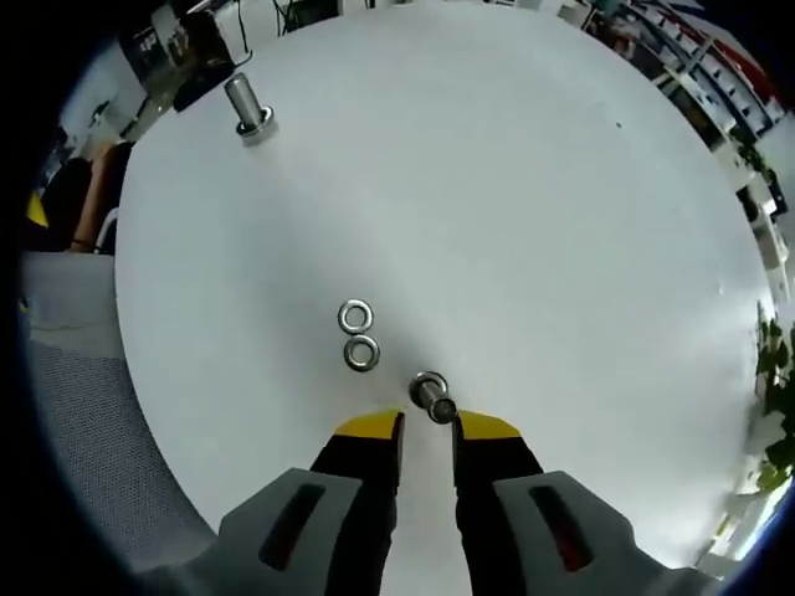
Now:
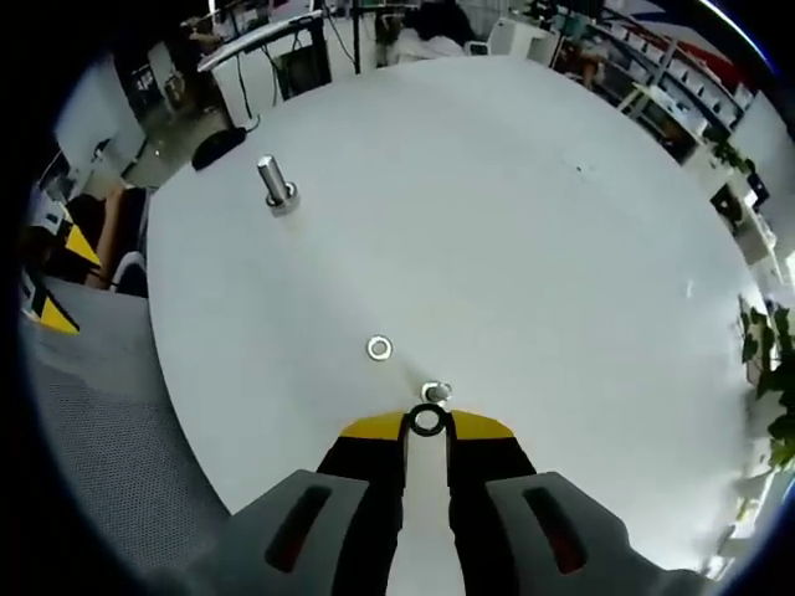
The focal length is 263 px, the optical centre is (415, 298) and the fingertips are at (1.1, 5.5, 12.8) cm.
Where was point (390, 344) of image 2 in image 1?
[370, 312]
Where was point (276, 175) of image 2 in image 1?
[247, 95]
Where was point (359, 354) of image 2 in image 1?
[335, 328]
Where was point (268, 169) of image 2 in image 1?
[237, 88]
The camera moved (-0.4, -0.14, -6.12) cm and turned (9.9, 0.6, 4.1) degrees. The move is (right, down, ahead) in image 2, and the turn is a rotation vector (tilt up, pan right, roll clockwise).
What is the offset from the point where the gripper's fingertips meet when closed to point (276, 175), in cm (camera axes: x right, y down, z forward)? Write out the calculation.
Same point in image 1: (247, 95)
Lens distortion: too large to triangulate
Depth: about 20.7 cm
Right of the camera: about -13.4 cm
Down from the camera: about -11.8 cm
Offset = (right, down, depth) - fingertips = (-13.4, -11.8, 20.7) - (1.1, 5.5, 12.8) = (-14.5, -17.3, 7.9) cm
If I closed now, would that point be between the fingertips? no
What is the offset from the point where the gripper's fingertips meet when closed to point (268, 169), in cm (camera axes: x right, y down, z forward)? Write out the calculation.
Same point in image 1: (237, 88)
Lens distortion: too large to triangulate
Depth: about 19.5 cm
Right of the camera: about -13.7 cm
Down from the camera: about -12.0 cm
Offset = (right, down, depth) - fingertips = (-13.7, -12.0, 19.5) - (1.1, 5.5, 12.8) = (-14.8, -17.5, 6.7) cm
If I closed now, would that point be between the fingertips? no
